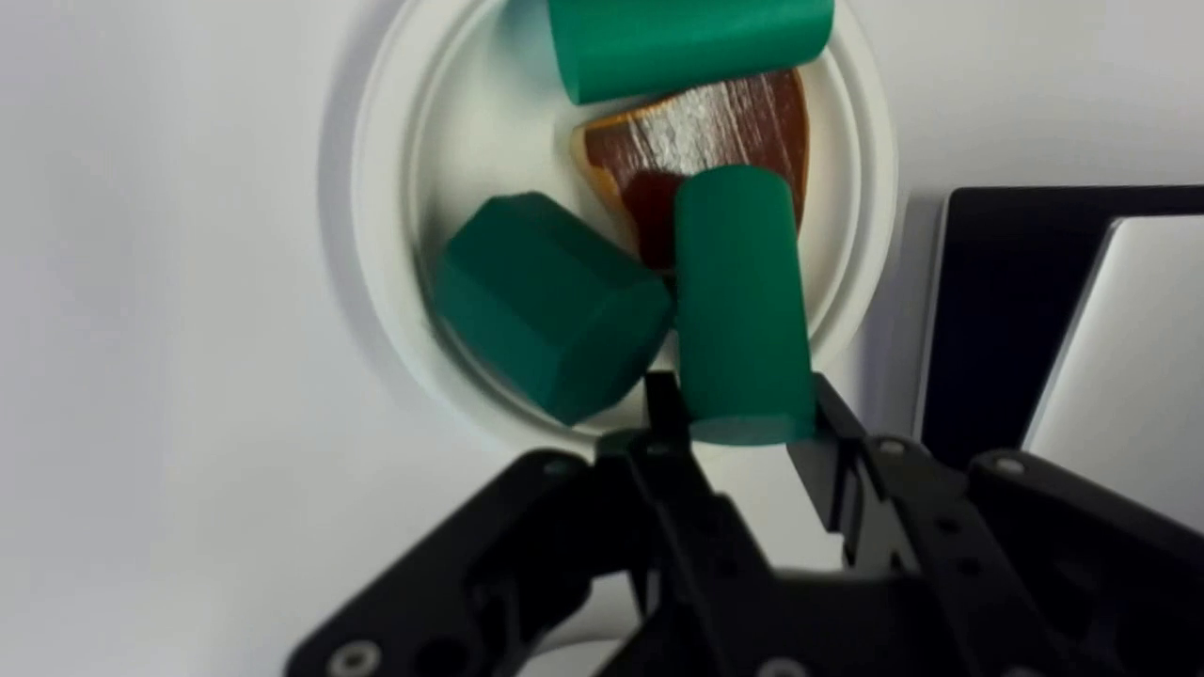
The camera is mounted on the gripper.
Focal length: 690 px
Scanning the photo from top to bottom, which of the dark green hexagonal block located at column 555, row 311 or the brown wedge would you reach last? The dark green hexagonal block.
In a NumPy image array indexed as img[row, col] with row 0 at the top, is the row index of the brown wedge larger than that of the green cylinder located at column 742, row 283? No.
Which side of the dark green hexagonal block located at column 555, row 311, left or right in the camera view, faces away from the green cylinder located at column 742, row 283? Left.
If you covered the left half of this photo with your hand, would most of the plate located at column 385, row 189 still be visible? No.
